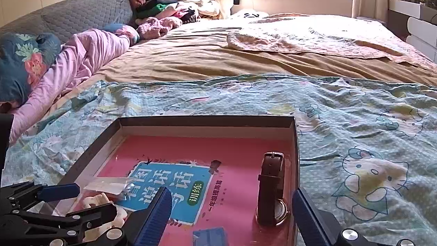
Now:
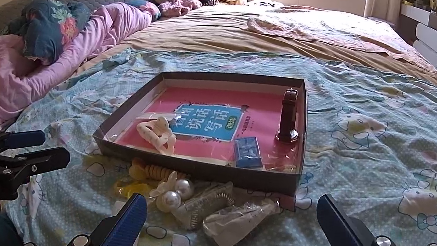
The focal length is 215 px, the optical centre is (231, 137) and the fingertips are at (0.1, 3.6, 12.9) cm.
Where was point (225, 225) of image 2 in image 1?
out of view
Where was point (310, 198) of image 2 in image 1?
out of view
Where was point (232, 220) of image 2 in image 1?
out of view
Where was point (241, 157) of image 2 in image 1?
out of view
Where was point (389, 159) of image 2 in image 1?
[414, 226]
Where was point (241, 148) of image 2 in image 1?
out of view
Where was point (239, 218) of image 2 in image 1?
out of view
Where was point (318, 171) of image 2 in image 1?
out of view
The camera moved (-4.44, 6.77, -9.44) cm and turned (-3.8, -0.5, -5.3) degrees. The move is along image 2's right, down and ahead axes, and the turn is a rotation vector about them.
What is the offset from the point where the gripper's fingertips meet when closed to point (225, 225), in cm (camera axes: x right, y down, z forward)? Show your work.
In image 1: out of view, so can't triangulate
Estimated depth ≈ 18.9 cm
Right of the camera ≈ -0.6 cm
Down from the camera ≈ 8.3 cm
Offset = (right, down, depth) − fingertips = (-0.6, 8.3, 18.9) − (0.1, 3.6, 12.9) = (-0.7, 4.7, 6.0) cm
Between the fingers? no
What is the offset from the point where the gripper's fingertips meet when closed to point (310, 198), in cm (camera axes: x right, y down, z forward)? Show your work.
In image 1: out of view, so can't triangulate
Estimated depth ≈ 21.3 cm
Right of the camera ≈ 8.5 cm
Down from the camera ≈ 6.6 cm
Offset = (right, down, depth) − fingertips = (8.5, 6.6, 21.3) − (0.1, 3.6, 12.9) = (8.4, 3.0, 8.4) cm
Between the fingers? no
